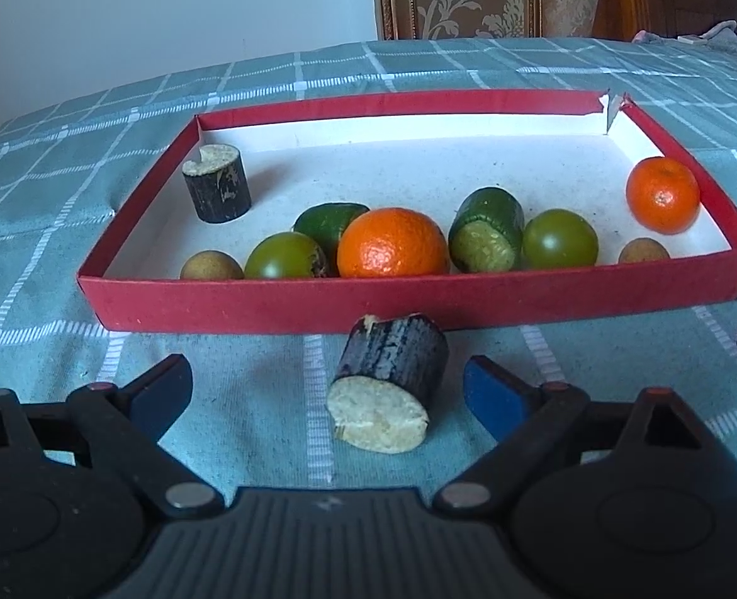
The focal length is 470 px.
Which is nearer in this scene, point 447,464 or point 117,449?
point 117,449

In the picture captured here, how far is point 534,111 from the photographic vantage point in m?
0.306

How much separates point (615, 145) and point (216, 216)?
28.1cm

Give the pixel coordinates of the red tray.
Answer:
[406, 303]

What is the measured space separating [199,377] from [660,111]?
44.8 centimetres

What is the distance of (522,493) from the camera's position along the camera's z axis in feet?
0.223

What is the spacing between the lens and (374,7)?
70.8 centimetres

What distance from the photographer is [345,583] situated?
48mm

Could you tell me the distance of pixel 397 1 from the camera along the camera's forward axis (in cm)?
71.1

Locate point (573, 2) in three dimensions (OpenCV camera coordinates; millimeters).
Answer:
(529, -707, 908)

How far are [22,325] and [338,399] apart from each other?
0.602ft

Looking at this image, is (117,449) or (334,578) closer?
(334,578)

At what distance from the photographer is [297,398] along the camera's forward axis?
0.169 m

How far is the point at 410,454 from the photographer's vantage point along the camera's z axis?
0.493 ft

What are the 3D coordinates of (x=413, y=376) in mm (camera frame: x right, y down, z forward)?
(13, 23, 138)

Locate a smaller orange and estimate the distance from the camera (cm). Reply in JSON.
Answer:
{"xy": [662, 196], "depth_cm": 20.8}

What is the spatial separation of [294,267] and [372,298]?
0.033 meters

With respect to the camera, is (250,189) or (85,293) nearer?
(85,293)

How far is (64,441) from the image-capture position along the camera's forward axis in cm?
8.1
